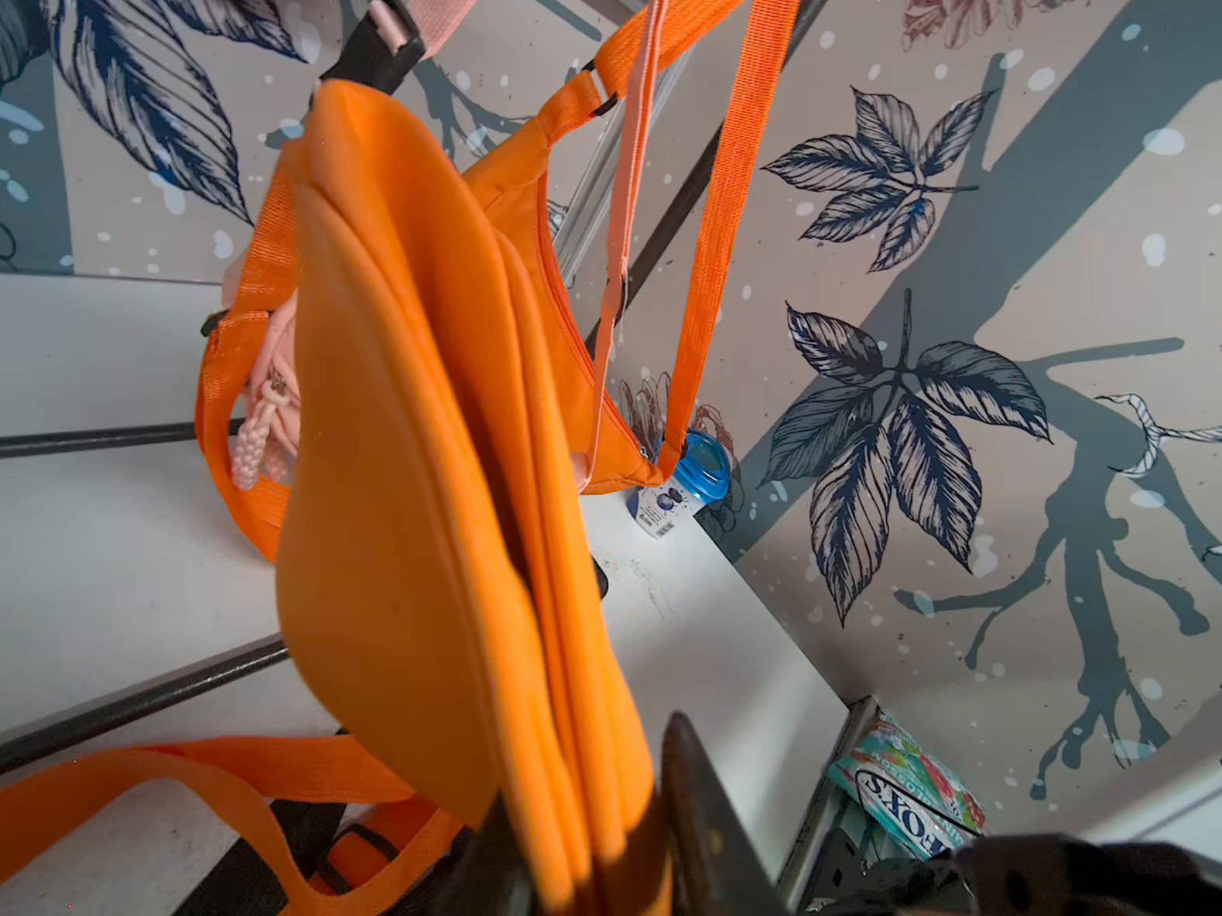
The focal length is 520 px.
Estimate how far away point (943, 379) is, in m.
0.537
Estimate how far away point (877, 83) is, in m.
0.535
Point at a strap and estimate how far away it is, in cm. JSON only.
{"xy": [22, 817], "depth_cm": 23.2}
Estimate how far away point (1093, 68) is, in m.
0.431
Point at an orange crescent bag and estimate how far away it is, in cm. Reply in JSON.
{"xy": [476, 623], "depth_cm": 7.1}
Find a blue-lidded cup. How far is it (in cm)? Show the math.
Location: (697, 485)
Opposite edges: (648, 533), (721, 446)
Span in the image = sqrt((721 - 648)^2 + (533 - 446)^2) = 114 px
True span: about 13.1 cm
Distance = focal length * true span / span in the image = 520 * 13.1 / 114 = 59.8 cm
